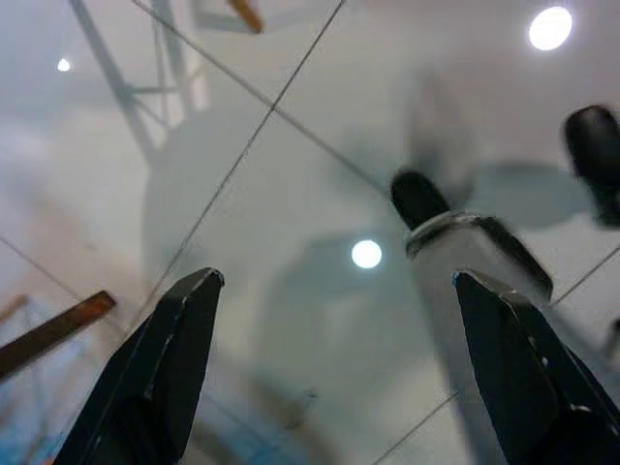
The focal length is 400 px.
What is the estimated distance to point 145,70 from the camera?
670 mm

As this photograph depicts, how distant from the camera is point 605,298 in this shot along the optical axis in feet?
2.127

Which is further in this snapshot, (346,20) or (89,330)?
(89,330)

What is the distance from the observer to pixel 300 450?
864 millimetres

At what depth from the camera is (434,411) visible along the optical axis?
779mm

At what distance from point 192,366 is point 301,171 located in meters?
0.598

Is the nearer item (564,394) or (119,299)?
(564,394)

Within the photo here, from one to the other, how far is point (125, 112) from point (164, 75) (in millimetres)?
107

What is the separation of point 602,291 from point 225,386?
733 mm

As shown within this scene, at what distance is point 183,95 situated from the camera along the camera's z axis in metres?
0.668

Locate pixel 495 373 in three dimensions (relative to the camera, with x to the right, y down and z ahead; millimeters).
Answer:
(41, 32, 88)

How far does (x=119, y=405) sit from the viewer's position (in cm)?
6.5

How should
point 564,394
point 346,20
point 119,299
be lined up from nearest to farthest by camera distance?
1. point 564,394
2. point 346,20
3. point 119,299

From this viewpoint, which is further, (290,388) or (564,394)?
(290,388)

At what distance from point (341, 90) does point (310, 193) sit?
17.4 cm

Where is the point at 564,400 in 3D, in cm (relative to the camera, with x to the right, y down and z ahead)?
(4.3, 2.9, 6.6)

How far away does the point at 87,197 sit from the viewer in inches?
31.28

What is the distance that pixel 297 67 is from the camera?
0.624m

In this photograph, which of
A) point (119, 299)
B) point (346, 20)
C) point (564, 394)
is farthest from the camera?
point (119, 299)

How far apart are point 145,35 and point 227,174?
26.3 centimetres

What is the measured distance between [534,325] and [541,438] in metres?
0.020

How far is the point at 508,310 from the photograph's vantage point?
0.084m

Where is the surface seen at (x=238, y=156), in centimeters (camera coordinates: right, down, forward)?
(-13.0, -12.8, 68.6)
